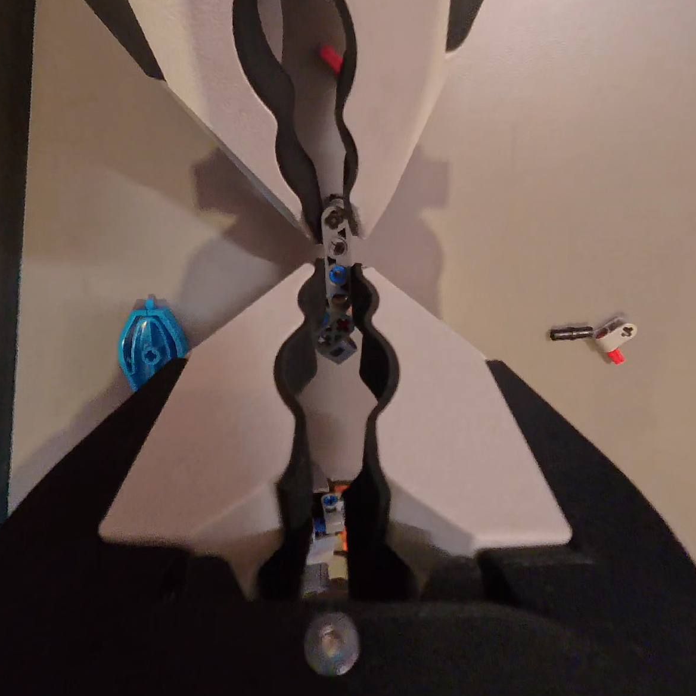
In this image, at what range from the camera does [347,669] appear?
5.2 cm

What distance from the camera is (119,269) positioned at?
188 mm

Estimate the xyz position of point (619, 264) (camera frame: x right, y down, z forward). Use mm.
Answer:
(110, -35, 195)

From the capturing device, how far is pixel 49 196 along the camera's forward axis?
0.576ft

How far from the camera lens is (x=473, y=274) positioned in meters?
0.20

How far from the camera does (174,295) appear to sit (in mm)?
193

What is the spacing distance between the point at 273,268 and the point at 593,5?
0.481 feet

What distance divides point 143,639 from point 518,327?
0.18 meters

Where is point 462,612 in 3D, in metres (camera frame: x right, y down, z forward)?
(0.012, 0.028, 0.055)

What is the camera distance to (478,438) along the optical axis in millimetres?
80

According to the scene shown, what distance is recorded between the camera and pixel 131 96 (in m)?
0.16

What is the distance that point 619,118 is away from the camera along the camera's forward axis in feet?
0.57

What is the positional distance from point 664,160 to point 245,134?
162mm

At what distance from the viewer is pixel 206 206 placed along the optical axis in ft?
0.59

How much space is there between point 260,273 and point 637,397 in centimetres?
17.5

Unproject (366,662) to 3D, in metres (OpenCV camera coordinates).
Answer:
(0.002, 0.031, 0.051)
